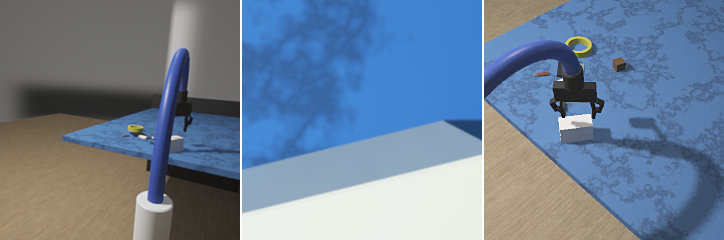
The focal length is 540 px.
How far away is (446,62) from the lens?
0.19 m

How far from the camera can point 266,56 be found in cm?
18.9

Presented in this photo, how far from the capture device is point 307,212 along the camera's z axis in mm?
131

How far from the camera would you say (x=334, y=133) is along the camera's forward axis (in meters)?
0.19

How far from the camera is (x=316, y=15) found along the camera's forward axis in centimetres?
18.8
